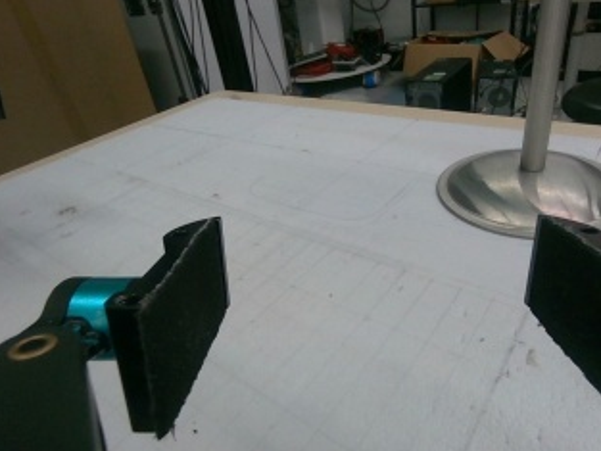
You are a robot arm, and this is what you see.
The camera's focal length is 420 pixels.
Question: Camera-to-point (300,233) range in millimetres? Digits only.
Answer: 331

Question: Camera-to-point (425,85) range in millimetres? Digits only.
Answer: 1628

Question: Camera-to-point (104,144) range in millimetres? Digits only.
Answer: 603

